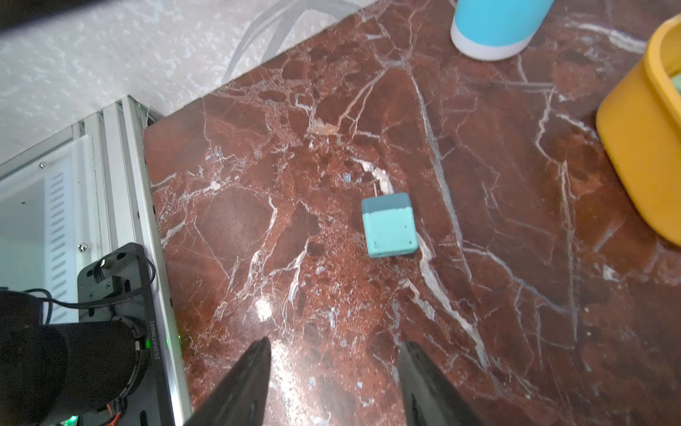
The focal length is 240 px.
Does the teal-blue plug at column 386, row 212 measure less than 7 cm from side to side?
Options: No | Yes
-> Yes
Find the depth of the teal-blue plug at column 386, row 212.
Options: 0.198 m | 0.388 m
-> 0.198 m
